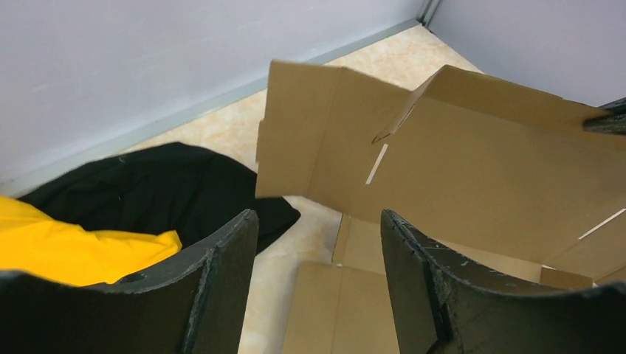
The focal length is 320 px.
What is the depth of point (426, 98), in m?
0.27
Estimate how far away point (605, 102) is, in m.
0.59
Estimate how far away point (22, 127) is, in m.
0.35
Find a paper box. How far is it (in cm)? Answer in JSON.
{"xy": [468, 153], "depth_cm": 30.1}
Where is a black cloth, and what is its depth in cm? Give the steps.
Position in the image: (168, 187)
Endpoints: (64, 174), (299, 215)
Apparent size = √((299 − 64)² + (215 − 174)²) = 239 px
True size ≈ 26.4 cm
Depth = focal length × true size / apparent size = 320 × 26.4 / 239 = 35.3 cm
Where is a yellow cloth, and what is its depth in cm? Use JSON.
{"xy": [77, 257], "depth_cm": 28.3}
